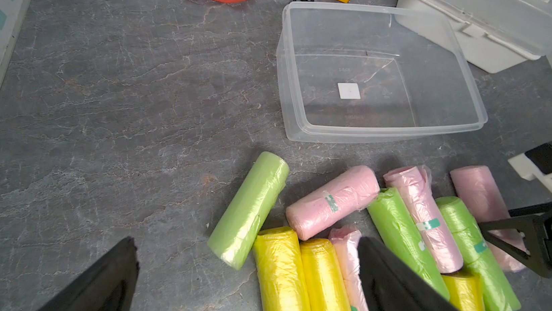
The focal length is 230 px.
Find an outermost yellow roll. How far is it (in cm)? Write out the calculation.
Pixel: (323, 275)
Edge pixels: (308, 291), (343, 283)
Size in the image = √((343 − 308)² + (291 − 283)²) = 36 px
Real size ≈ 4.6 cm
Distance from the camera = focal length × real size / size in the image = 230 × 4.6 / 36 = 29.4 cm
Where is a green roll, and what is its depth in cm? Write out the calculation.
Pixel: (238, 227)
Edge pixels: (232, 199), (266, 217)
Size in the image = √((266 − 232)² + (217 − 199)²) = 38 px
Real size ≈ 4.9 cm
Distance from the camera = focal length × real size / size in the image = 230 × 4.9 / 38 = 29.7 cm
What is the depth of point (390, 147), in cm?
39.8
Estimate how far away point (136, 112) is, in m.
0.35
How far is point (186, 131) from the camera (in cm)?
35.4
